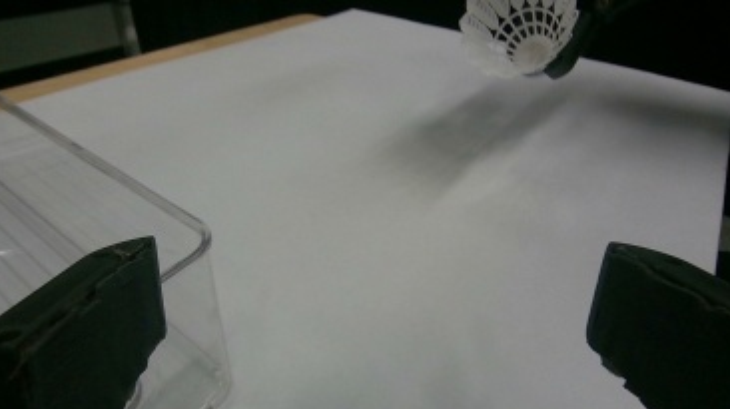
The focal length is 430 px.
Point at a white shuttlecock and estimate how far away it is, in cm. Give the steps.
Location: (519, 30)
Edge pixels: (463, 38), (569, 38)
Size in the image = 569 − 463 = 106 px
Real size ≈ 6.6 cm
Distance = focal length × real size ÷ size in the image = 430 × 6.6 ÷ 106 = 26.8 cm
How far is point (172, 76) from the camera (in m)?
0.423
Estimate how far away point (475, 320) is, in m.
0.208
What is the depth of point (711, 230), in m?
0.275
